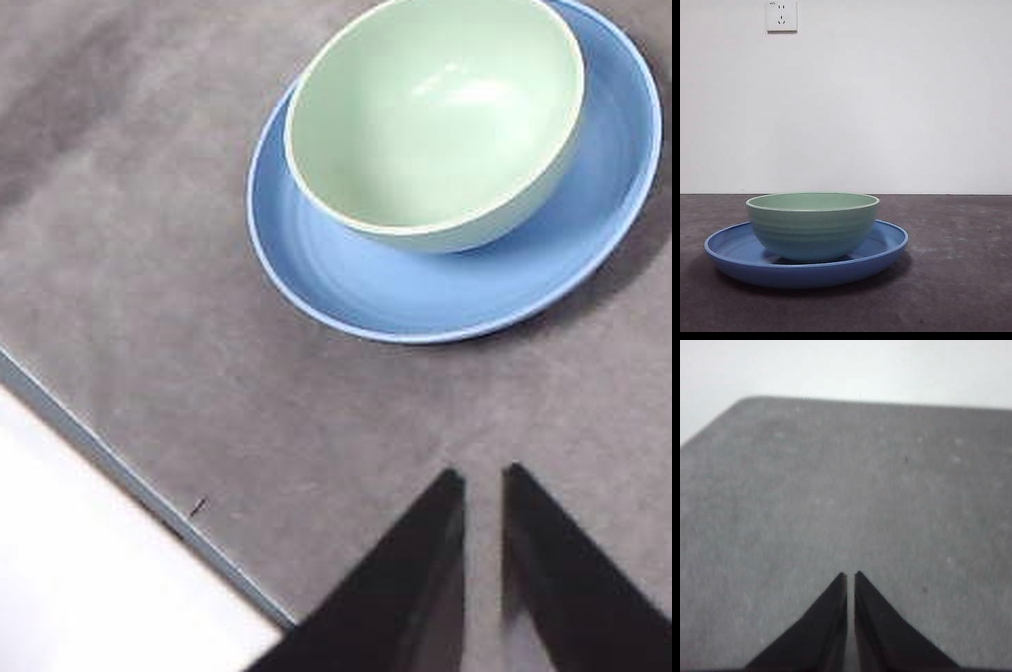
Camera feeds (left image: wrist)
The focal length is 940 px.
the blue plate @ (612, 168) distance to camera (metres) = 0.41
point (198, 66) z-depth (metres) = 0.55
further back: the green bowl @ (438, 114) or point (624, 670) = green bowl @ (438, 114)
Euclidean distance the blue plate @ (612, 168) to the green bowl @ (438, 114) (metres) = 0.09
point (442, 28) camera distance (metres) = 0.43
